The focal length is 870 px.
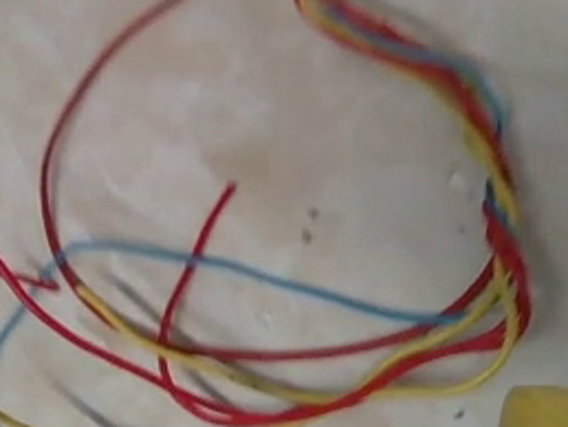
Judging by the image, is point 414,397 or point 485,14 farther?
point 485,14

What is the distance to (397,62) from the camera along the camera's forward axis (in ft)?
1.059

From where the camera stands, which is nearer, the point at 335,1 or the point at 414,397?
the point at 414,397

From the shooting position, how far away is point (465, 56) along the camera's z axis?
32.0 centimetres

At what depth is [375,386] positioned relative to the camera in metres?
0.284

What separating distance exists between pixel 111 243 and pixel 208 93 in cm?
7.0

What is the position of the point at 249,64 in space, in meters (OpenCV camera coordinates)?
(-0.013, -0.059, 0.339)

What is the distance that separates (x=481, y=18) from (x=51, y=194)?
0.586ft

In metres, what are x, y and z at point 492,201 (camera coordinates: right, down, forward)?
(0.067, -0.005, 0.298)

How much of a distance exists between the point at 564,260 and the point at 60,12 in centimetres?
22.5

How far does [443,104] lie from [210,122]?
0.286 feet

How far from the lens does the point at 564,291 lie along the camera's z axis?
29.2 cm

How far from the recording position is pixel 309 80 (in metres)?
0.332

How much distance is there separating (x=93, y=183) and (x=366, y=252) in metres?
0.111

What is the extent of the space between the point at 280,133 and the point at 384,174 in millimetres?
42

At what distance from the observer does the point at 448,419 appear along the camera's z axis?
0.290m

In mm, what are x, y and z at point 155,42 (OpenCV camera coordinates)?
(-53, -71, 352)

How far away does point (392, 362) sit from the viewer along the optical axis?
0.965 ft

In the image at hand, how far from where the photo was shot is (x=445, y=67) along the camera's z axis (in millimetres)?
316

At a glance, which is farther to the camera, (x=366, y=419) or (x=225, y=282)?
(x=225, y=282)

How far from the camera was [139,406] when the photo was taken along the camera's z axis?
12.31 inches
